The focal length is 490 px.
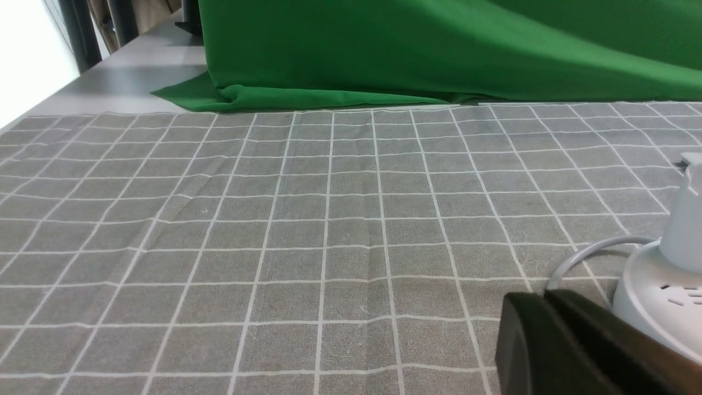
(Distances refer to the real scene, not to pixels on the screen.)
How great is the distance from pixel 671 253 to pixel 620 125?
0.24 meters

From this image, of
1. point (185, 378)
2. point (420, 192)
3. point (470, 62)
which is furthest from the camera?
point (470, 62)

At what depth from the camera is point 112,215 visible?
429 millimetres

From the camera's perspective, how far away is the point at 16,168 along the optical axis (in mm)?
510

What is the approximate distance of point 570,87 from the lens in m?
0.59

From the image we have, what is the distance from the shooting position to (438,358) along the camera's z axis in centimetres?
29.0

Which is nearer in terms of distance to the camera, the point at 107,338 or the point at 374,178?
the point at 107,338

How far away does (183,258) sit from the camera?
376 millimetres

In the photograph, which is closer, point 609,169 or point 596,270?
point 596,270

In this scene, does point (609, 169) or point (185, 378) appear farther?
point (609, 169)

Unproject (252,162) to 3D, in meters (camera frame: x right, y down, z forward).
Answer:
(-0.101, -0.042, 0.498)

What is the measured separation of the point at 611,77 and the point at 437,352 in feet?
1.47

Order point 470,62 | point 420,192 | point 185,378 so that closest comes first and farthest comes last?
point 185,378
point 420,192
point 470,62

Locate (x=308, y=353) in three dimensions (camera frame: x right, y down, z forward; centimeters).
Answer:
(-2.7, 9.0, 29.6)

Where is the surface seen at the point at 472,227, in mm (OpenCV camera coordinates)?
(94, 19, 391)

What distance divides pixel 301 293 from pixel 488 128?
300mm

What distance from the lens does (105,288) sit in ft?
1.15

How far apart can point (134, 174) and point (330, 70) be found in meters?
0.25

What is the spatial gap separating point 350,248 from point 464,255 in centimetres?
8.5

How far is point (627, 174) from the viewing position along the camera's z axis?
446 millimetres

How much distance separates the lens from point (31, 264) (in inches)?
14.86

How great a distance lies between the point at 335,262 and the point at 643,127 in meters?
0.37

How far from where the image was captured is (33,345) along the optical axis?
0.31m
